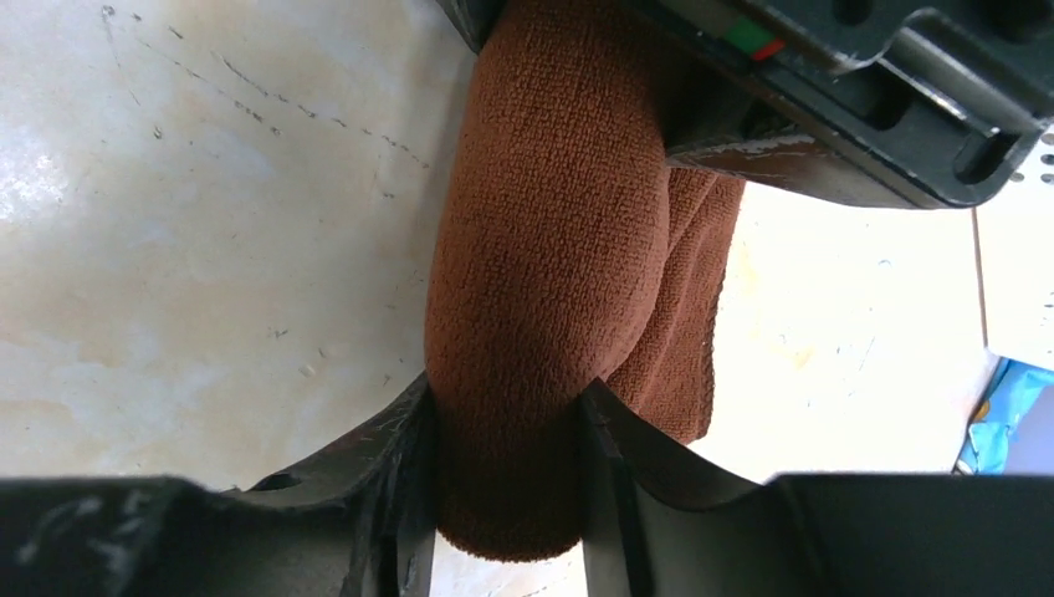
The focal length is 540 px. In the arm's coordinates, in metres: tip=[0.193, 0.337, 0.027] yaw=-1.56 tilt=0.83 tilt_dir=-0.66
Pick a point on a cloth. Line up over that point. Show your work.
Cloth: pixel (583, 245)
Spot straight below the gripper: (483, 359)
Gap right in the image ≈ -0.001 m
Gap up in the image ≈ 0.039 m
Image right, in the arm's axes = (cos(yaw), sin(yaw)) = (cos(-1.56), sin(-1.56)) = (0.011, -1.000)
Image up, in the arm's axes = (-sin(yaw), cos(yaw)) = (1.000, 0.011)
Move = gap right × image right + gap up × image up = -0.001 × (0.011, -1.000) + 0.039 × (1.000, 0.011) = (0.039, 0.001) m
Target = tip + move = (0.193, 0.337) + (0.039, 0.001) = (0.232, 0.338) m
Distance to move = √(0.039² + 0.001²) = 0.039 m
Lined up to begin with (within 0.02 m)? 0.039 ≥ 0.02, so no
